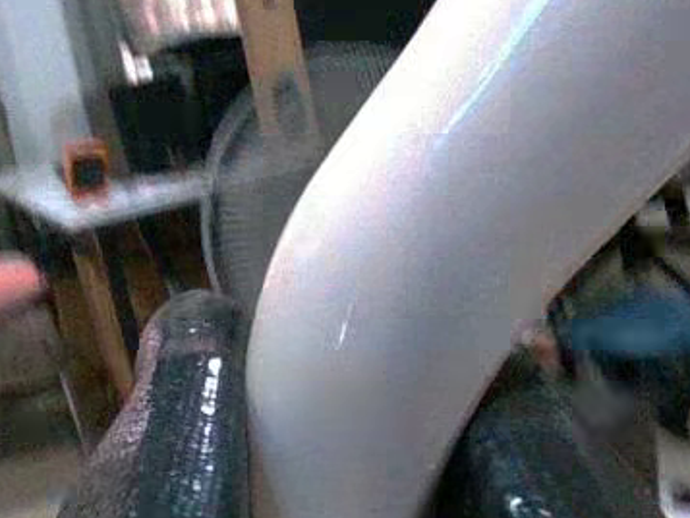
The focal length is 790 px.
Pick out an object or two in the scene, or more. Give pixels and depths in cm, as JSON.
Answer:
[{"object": "dustpan", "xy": [418, 269], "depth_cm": 6.3}]

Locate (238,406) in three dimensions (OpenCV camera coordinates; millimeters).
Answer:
(-10, 13, 69)

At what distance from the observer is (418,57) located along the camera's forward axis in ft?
0.222

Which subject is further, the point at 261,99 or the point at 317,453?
the point at 261,99

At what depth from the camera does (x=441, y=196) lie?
0.063m

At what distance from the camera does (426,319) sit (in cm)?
6.4

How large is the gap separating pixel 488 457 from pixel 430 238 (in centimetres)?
1.8

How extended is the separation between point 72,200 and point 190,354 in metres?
1.146

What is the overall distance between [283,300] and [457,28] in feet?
0.089

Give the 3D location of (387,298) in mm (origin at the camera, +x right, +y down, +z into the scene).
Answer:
(3, 3, 64)

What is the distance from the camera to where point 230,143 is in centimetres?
83.2

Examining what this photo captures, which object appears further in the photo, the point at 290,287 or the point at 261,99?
the point at 261,99

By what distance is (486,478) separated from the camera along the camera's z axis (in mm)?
62

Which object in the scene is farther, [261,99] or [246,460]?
[261,99]

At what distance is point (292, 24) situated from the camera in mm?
1023

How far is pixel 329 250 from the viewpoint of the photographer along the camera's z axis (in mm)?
66

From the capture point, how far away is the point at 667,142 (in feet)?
0.215
